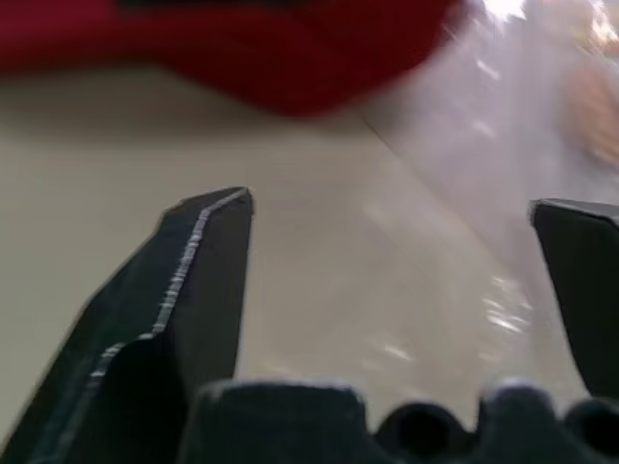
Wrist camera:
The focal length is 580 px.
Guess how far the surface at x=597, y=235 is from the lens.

78 millimeters, roughly.

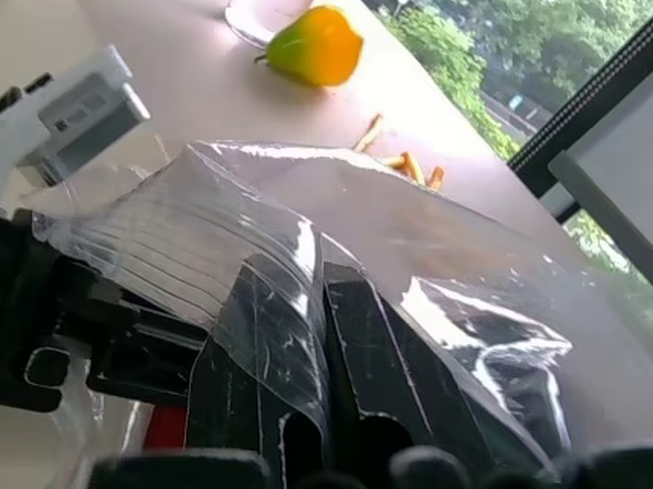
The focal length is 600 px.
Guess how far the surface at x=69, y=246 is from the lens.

152 millimeters, roughly.

